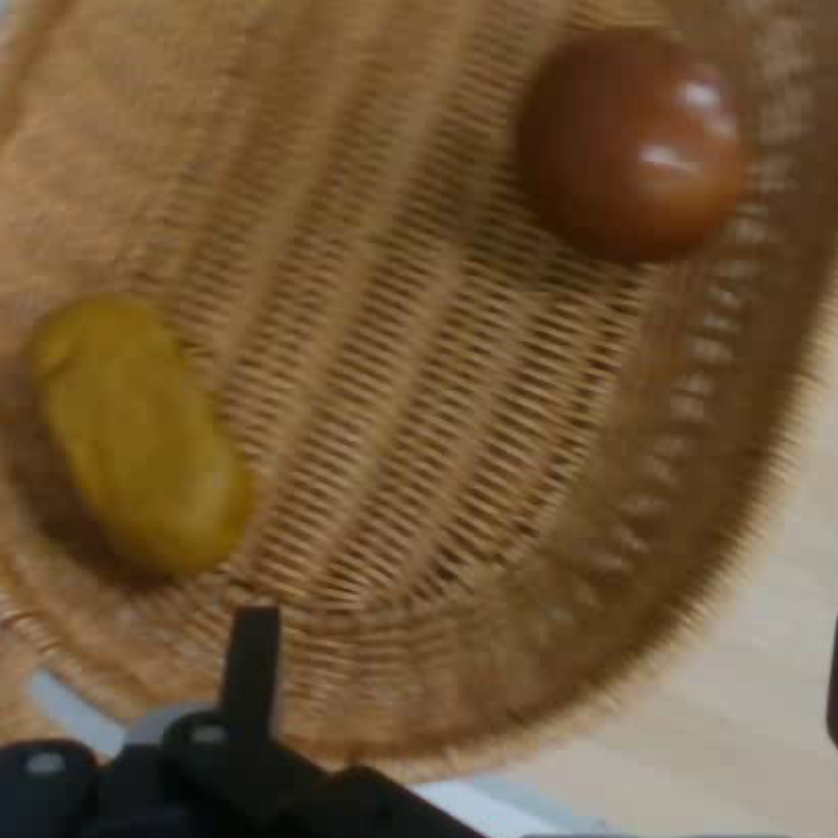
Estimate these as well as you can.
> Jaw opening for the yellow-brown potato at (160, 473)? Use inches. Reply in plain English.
A grasp on the yellow-brown potato at (160, 473) requires a jaw opening of about 1.8 inches.
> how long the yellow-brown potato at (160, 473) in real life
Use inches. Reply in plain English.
End to end, the yellow-brown potato at (160, 473) spans about 3.5 inches.
